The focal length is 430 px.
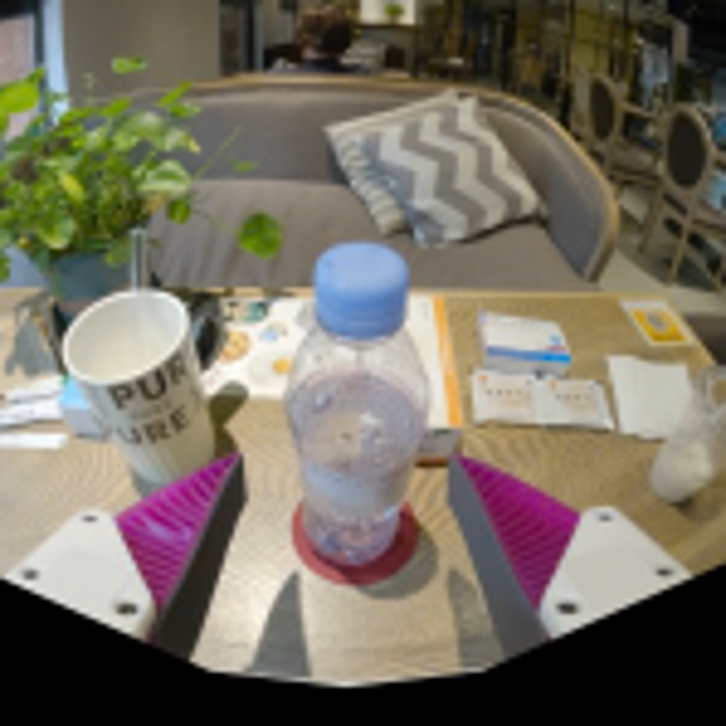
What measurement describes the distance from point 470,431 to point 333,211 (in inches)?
35.42

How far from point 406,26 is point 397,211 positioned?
385.0 centimetres

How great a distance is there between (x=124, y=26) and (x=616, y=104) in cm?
279.7

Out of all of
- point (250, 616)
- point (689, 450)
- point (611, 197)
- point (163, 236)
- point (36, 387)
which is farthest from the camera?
point (163, 236)

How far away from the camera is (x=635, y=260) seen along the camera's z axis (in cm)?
210.3

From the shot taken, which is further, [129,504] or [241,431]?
[241,431]

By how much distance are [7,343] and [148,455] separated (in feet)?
0.912

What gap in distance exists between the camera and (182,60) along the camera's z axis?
6.430ft

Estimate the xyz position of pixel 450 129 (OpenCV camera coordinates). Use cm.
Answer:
(24.9, -63.4, 102.8)

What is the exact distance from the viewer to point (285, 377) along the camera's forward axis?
0.399 m

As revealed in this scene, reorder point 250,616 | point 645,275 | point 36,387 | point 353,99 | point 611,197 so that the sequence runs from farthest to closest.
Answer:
point 645,275 > point 353,99 > point 611,197 > point 36,387 > point 250,616

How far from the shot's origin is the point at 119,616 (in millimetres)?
61

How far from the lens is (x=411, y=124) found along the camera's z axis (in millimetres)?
1047

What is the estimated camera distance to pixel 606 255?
921mm

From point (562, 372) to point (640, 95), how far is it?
6803mm

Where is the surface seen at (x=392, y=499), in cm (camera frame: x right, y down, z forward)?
(1.5, 6.9, 20.6)

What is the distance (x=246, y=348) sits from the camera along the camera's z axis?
42.3 cm

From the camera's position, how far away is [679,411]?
37.1cm

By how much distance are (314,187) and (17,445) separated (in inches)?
44.43

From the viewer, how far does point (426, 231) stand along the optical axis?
3.405ft

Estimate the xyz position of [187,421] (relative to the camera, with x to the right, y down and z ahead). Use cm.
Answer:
(-11.7, 4.2, 26.9)

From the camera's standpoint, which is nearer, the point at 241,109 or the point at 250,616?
the point at 250,616
